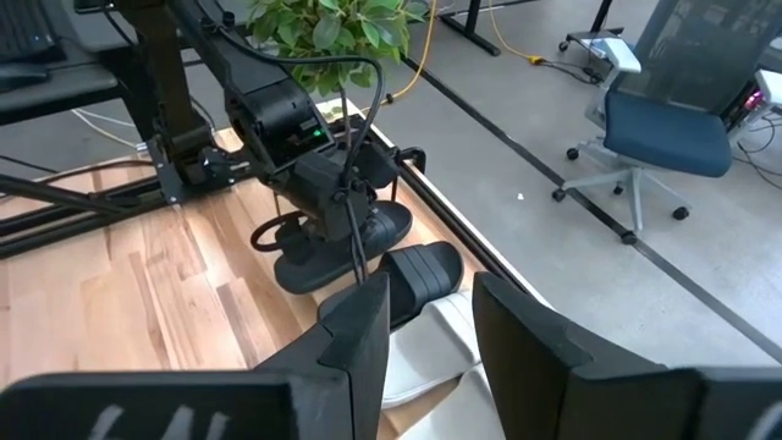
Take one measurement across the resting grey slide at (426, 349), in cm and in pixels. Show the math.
Real span ≈ 8.9 cm
Edge pixels: (412, 320), (443, 382)
Span in pixels = √((443 - 412)² + (382 - 320)²) = 69 px
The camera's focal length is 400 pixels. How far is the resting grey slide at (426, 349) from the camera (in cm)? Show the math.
Depth = focal length · real span / span in pixels = 400 · 8.9 / 69 = 51.6 cm
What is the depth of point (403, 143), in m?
2.426
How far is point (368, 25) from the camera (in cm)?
46.0
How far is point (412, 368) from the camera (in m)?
0.490
